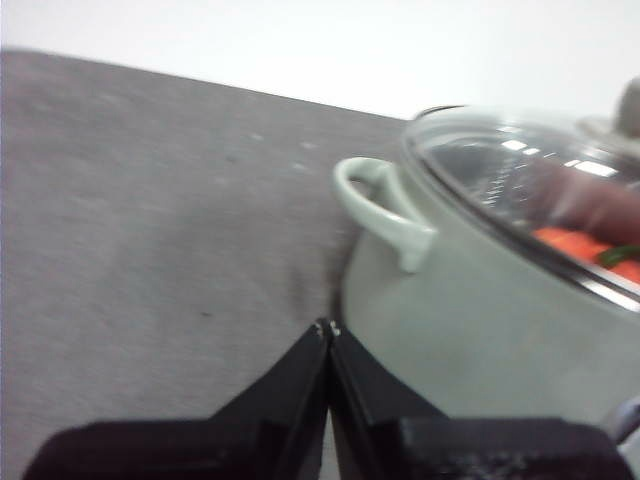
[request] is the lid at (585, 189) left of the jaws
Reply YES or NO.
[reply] NO
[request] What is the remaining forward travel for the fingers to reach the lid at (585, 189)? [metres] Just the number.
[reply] 0.190
